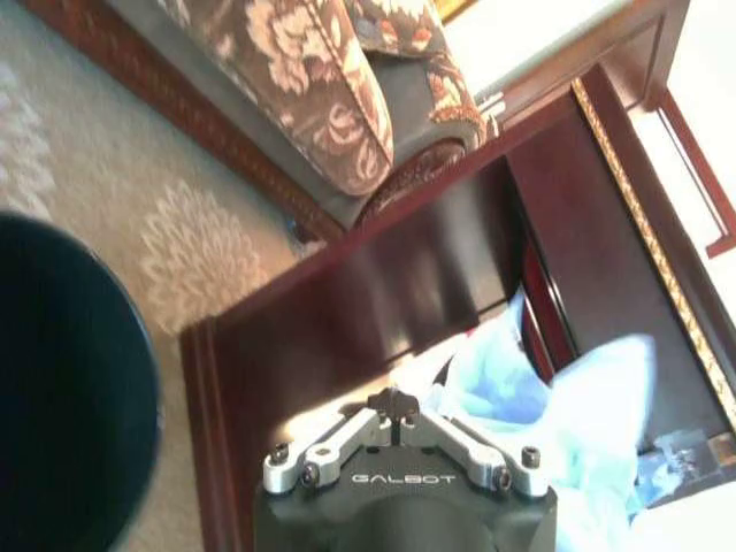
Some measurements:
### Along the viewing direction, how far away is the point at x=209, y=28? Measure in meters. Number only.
0.579

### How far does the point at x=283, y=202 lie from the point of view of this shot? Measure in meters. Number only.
1.146

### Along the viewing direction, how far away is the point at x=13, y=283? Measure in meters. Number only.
0.332

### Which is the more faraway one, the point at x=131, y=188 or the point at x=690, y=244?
point at x=131, y=188

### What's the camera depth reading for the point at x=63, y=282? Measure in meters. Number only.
0.346

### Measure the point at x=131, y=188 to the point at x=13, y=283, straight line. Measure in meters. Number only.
0.441

